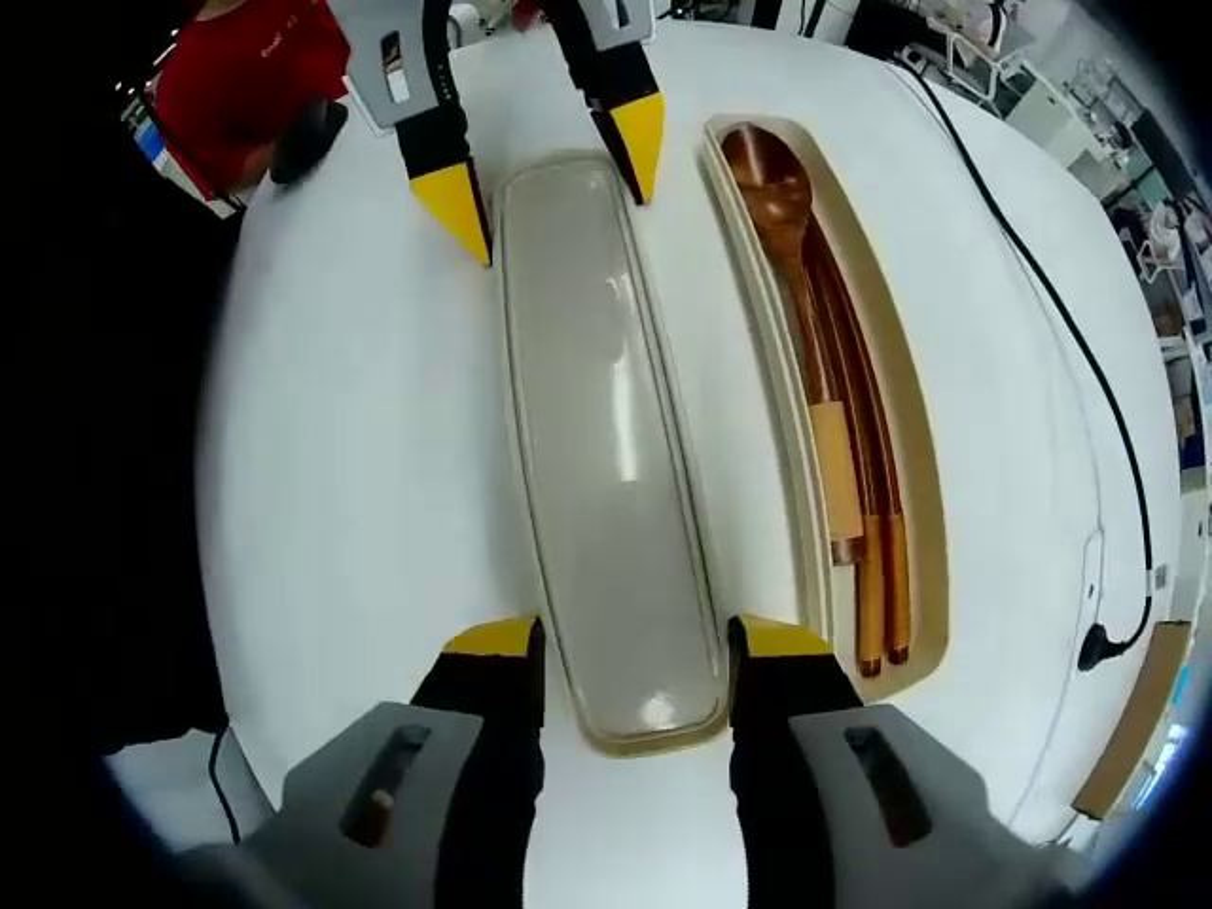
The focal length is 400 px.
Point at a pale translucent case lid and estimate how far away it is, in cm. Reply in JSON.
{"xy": [629, 620], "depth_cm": 11.7}
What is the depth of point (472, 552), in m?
0.125
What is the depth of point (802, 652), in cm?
7.9
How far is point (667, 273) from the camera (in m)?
0.140
